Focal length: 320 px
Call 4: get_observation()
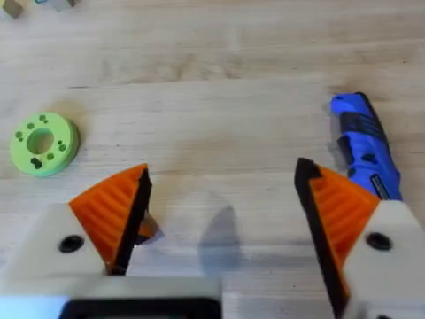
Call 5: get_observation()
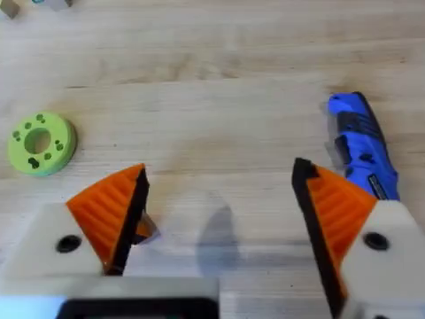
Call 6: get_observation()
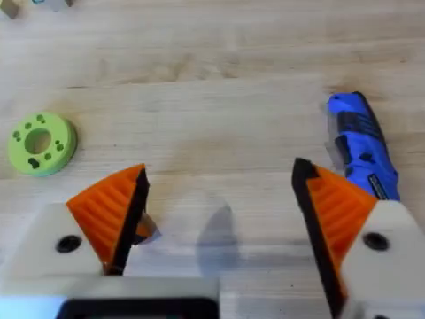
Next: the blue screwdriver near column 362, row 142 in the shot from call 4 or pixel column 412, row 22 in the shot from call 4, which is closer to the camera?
The blue screwdriver near column 362, row 142 in the shot from call 4
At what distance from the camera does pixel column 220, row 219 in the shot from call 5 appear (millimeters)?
Approximately 401 mm
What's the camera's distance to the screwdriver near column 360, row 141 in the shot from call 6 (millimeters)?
Approximately 375 mm
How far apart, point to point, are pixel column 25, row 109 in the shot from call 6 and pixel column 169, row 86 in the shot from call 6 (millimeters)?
Approximately 209 mm
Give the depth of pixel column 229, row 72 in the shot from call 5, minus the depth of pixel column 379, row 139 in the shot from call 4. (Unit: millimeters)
78 mm
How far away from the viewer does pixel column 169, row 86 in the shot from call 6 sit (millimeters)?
Approximately 453 mm
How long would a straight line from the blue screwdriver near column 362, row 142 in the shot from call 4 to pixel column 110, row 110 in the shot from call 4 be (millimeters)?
Approximately 329 mm
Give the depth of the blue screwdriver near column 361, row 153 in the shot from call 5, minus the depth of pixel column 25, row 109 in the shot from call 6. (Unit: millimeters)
-92 mm
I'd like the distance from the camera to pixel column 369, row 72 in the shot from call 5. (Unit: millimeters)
Approximately 434 mm
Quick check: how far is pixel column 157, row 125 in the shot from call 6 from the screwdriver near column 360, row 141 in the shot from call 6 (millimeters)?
Approximately 255 mm
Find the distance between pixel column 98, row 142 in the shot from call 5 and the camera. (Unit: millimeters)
Approximately 440 mm
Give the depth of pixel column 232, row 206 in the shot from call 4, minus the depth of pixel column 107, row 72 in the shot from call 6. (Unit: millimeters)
-63 mm
